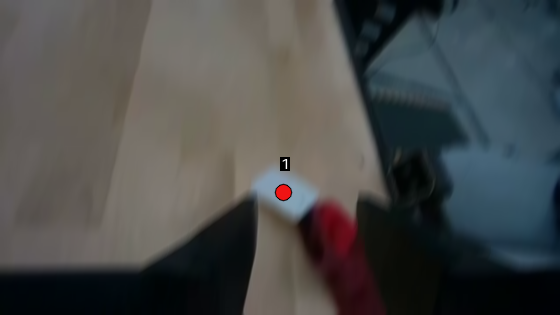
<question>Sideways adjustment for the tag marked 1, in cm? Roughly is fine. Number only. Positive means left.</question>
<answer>+1</answer>
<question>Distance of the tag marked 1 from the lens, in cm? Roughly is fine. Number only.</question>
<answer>23</answer>
